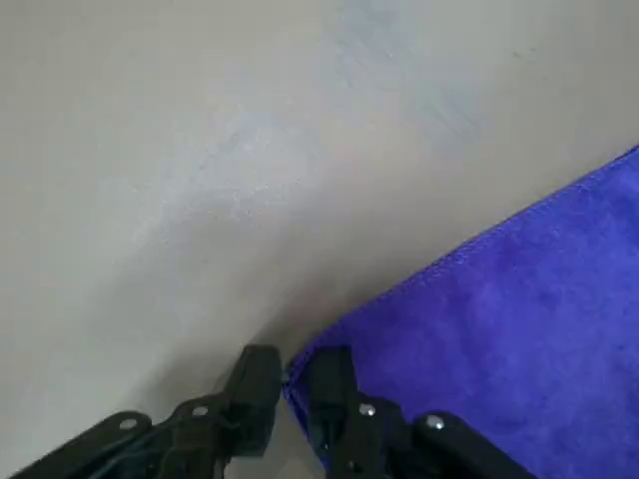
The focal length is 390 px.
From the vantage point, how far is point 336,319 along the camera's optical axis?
0.574 ft

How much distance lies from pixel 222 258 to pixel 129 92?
0.263 ft

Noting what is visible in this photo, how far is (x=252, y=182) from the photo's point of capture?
0.169m

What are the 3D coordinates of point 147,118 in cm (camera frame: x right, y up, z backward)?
(-7.4, 5.3, -16.2)

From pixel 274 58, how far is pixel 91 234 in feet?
0.356

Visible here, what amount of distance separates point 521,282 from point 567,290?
0.99 inches

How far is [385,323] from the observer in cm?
17.6

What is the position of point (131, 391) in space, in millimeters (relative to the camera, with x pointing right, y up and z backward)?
(-81, -63, -162)

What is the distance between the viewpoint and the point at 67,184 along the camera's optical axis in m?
0.158

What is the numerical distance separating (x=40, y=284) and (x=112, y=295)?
2.8 centimetres

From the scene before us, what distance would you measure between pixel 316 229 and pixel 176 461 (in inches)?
4.30

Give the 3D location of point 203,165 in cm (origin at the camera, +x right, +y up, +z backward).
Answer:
(-5.1, 3.4, -16.6)

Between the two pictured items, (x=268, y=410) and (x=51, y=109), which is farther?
(x=51, y=109)

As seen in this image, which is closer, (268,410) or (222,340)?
(268,410)

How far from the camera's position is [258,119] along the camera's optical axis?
169mm

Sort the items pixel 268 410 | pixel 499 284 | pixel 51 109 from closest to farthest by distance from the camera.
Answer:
pixel 268 410 → pixel 51 109 → pixel 499 284

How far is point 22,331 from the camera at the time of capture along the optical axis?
0.156 m

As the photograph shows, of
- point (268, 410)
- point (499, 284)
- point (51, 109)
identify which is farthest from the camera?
point (499, 284)

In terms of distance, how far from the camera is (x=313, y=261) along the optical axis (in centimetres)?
17.3

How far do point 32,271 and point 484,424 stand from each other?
0.693 feet

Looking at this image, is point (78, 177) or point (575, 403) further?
point (575, 403)

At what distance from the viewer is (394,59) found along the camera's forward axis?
0.586ft

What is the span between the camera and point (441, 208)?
182mm
